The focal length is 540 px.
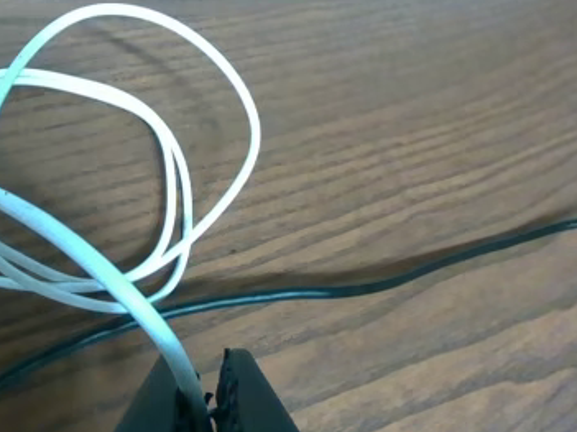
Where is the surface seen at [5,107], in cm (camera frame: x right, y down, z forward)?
(-9.3, -3.6, 16.2)

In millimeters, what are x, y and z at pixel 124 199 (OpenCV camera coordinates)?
(-54, -5, 169)

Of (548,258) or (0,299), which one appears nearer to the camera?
(0,299)

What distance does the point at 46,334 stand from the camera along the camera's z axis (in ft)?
0.466

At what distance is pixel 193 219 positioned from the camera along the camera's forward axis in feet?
0.584

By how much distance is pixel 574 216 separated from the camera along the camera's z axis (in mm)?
268

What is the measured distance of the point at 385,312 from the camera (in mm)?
197

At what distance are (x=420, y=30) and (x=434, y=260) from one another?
0.126m

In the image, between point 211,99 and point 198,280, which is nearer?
point 198,280

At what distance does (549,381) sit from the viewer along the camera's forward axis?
0.717 ft

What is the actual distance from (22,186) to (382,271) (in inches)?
5.08

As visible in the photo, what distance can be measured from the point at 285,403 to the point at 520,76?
0.223 meters

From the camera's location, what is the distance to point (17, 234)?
148 mm

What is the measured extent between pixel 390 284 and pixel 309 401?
0.178ft

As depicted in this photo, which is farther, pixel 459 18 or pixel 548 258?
pixel 459 18

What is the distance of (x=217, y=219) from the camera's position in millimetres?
182

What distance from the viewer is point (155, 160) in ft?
0.591

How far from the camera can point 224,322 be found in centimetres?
16.8

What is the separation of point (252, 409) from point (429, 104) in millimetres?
212

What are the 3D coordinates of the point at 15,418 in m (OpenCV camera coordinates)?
(-0.071, 0.053, 0.131)

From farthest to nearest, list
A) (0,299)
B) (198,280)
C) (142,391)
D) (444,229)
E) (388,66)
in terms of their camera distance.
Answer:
1. (388,66)
2. (444,229)
3. (198,280)
4. (0,299)
5. (142,391)

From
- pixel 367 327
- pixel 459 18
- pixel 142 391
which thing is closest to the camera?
pixel 142 391

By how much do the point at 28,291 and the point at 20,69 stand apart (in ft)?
0.253
